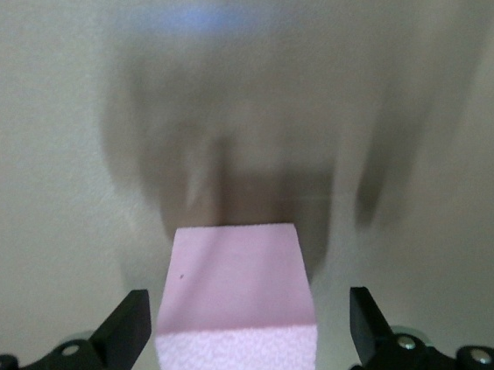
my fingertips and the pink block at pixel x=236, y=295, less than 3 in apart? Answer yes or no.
yes

